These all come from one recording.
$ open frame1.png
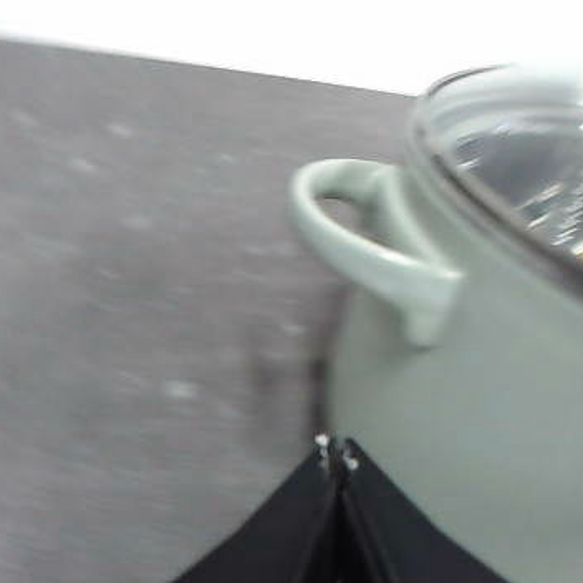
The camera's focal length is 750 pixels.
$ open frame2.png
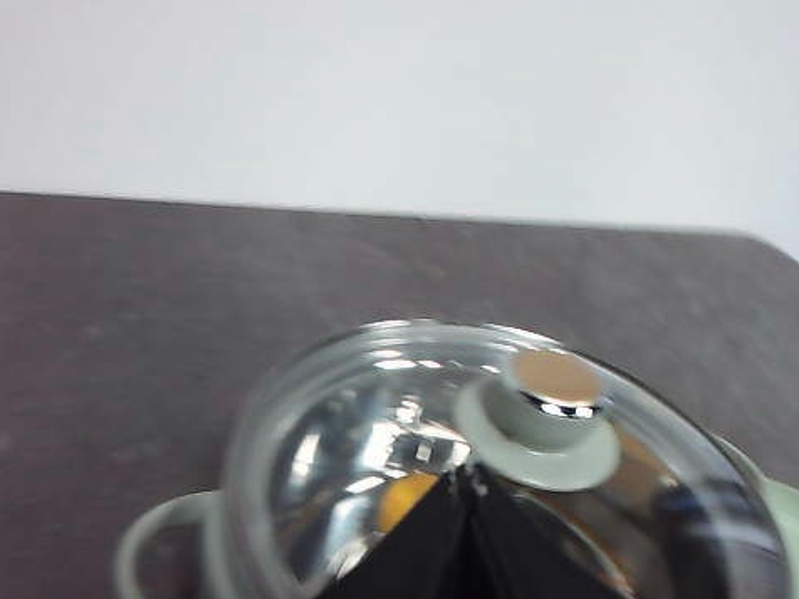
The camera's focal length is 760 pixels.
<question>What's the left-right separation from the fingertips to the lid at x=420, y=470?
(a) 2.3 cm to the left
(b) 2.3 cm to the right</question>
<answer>(a) 2.3 cm to the left</answer>
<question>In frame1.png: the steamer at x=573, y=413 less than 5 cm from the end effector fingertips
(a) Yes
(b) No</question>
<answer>(b) No</answer>
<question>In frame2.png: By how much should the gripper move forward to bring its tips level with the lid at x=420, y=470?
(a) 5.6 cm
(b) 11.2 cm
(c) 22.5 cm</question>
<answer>(c) 22.5 cm</answer>
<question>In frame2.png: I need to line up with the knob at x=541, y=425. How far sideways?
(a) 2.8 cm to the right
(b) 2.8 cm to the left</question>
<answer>(a) 2.8 cm to the right</answer>
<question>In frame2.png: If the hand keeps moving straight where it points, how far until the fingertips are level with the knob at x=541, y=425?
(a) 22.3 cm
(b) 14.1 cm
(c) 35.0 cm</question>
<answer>(b) 14.1 cm</answer>
